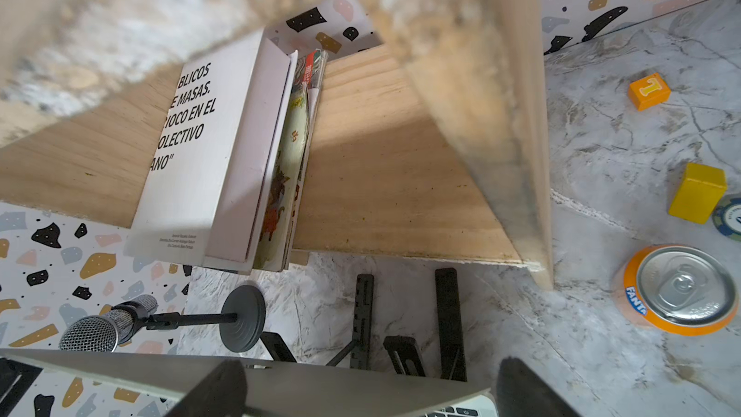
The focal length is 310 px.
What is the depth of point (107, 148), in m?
0.316
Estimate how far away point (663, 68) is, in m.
0.378
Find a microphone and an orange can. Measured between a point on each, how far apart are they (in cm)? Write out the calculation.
Microphone: at (95, 333), depth ~ 34.3 cm
Orange can: at (676, 294), depth ~ 23.0 cm
Difference in the image plane ~ 53.8 cm
Depth difference = 34.3 - 23.0 = 11.3 cm
Straight-line distance = sqrt(difference in the image plane**2 + depth difference**2) = sqrt(53.8**2 + 11.3**2) = 55.0 cm
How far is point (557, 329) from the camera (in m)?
0.356
